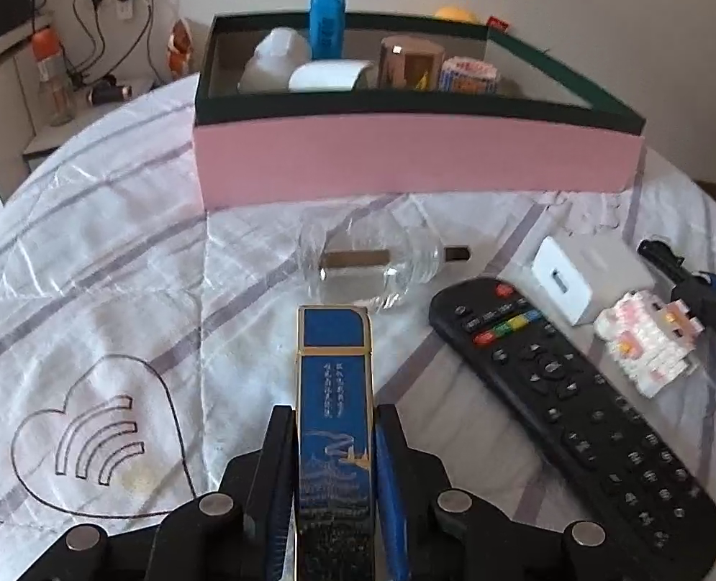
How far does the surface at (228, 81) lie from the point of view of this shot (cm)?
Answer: From the lens, the surface at (228, 81) is about 33.4 centimetres away.
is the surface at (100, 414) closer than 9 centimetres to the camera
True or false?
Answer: false
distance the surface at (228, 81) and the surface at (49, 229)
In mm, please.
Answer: The direct distance between the surface at (228, 81) and the surface at (49, 229) works out to 212 millimetres.
